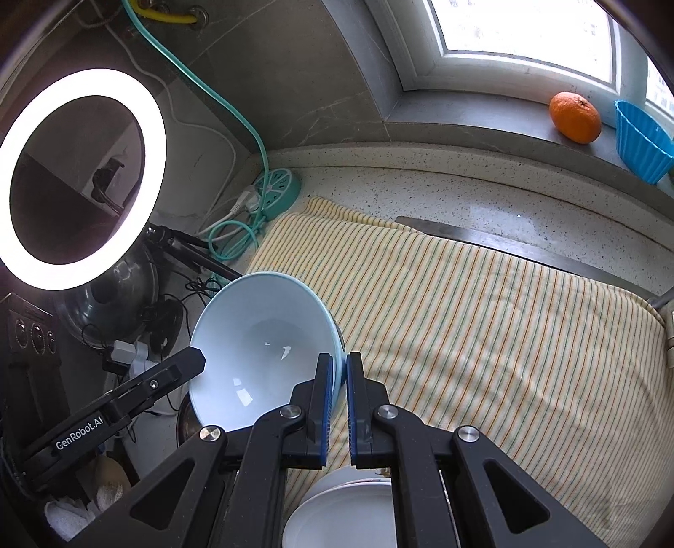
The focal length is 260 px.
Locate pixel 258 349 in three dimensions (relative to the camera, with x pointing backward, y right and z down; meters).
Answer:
(-0.171, -0.055, 0.039)

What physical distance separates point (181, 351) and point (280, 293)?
0.248ft

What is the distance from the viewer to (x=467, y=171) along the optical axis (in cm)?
31.5

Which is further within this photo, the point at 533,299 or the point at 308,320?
the point at 533,299

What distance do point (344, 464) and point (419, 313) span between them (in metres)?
0.175

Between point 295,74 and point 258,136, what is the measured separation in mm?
117

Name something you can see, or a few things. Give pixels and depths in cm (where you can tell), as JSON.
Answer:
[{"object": "glowing ring light", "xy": [80, 181]}, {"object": "grey sill", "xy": [485, 135], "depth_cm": 25.4}]

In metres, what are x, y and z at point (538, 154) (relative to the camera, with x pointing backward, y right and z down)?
(-0.224, 0.257, -0.178)

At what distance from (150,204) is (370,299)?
314mm

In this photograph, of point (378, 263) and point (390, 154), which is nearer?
point (378, 263)

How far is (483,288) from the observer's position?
236mm

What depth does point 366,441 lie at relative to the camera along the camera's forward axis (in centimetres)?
6.9

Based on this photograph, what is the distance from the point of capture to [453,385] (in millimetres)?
212

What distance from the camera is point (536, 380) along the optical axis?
0.581 ft

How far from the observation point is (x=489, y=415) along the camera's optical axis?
0.185m

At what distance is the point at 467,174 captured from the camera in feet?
1.046

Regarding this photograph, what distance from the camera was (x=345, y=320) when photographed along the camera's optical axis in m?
0.286
